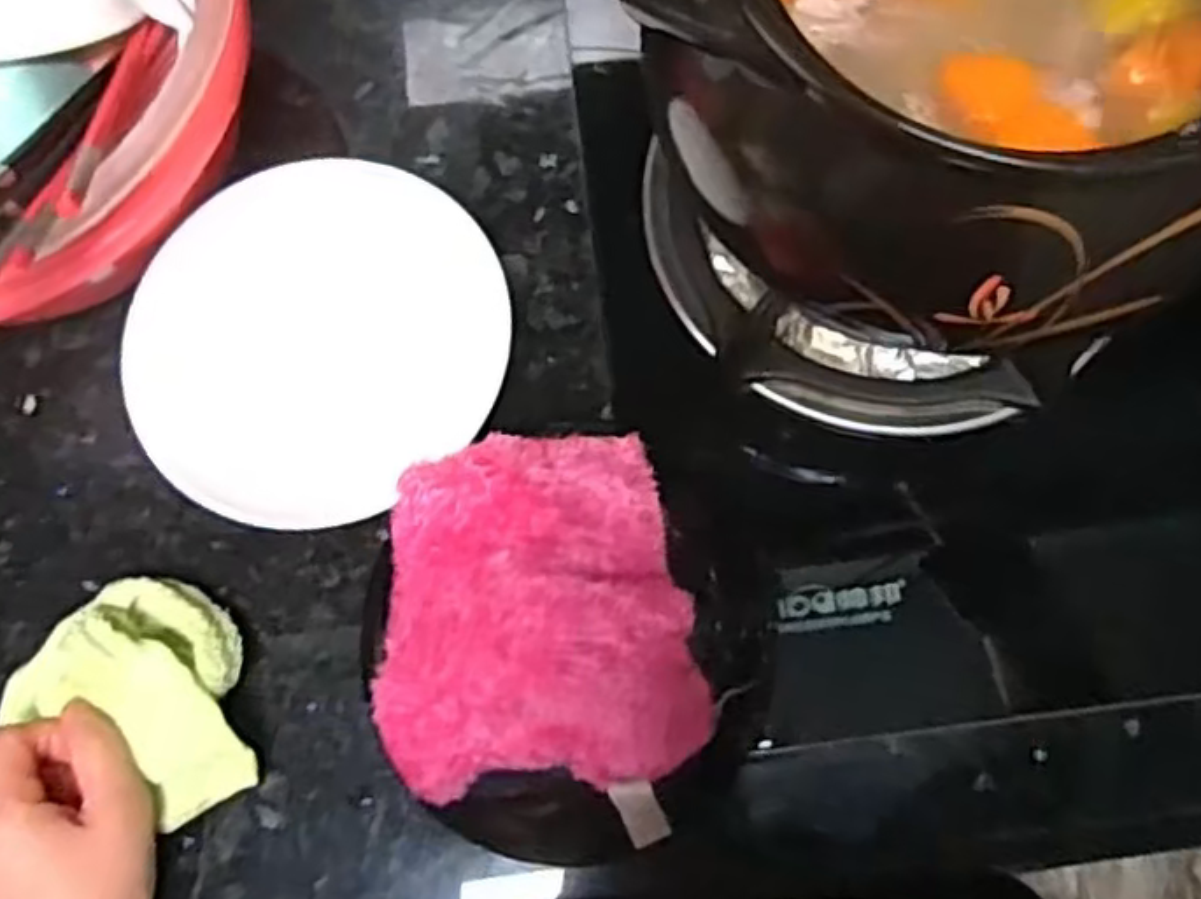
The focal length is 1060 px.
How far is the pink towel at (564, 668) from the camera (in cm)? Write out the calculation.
Edge pixels: (635, 438), (637, 848)
Real span ≈ 16.4 cm
Span in the image = sqrt((637 - 635)^2 + (848 - 438)^2) = 410 px
Depth = focal length * real span / span in the image = 1060 * 16.4 / 410 = 42.4 cm
